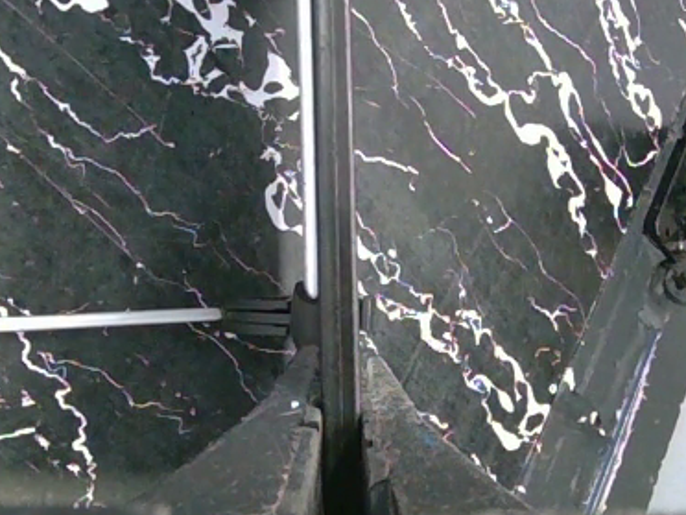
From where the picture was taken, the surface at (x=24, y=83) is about 27.0 cm away.
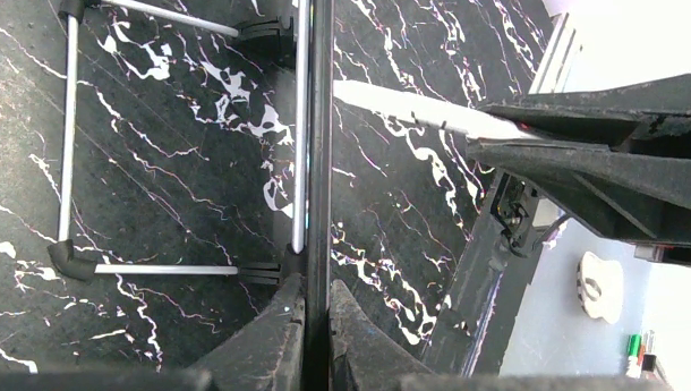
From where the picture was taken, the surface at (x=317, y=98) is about 12.1 cm away.
